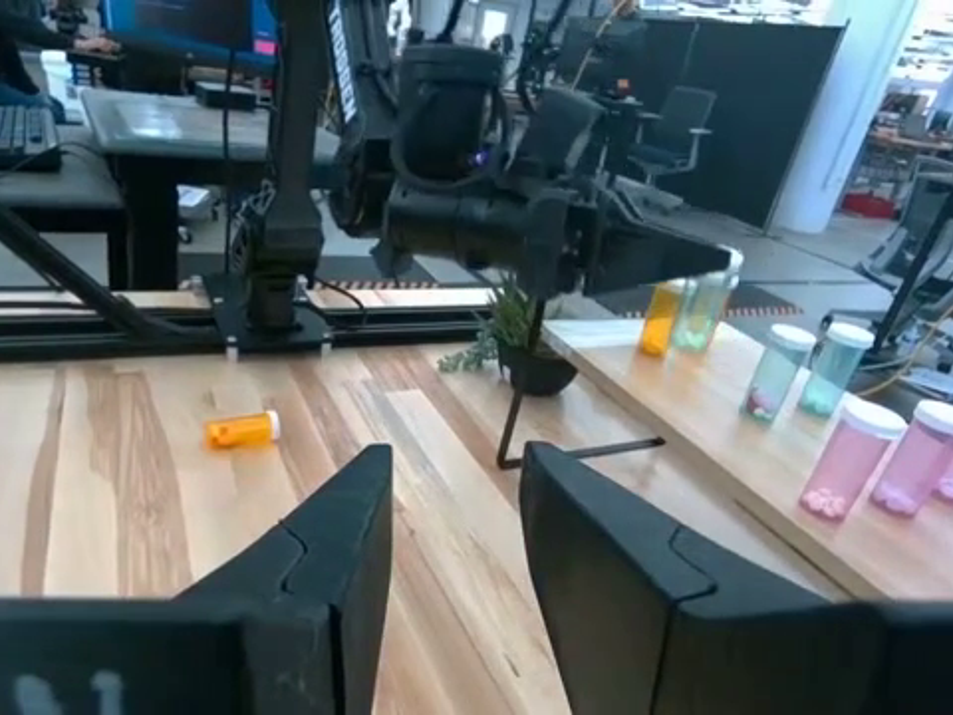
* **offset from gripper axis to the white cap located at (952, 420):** right 274 millimeters; down 87 millimeters
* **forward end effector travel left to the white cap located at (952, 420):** 198 millimeters
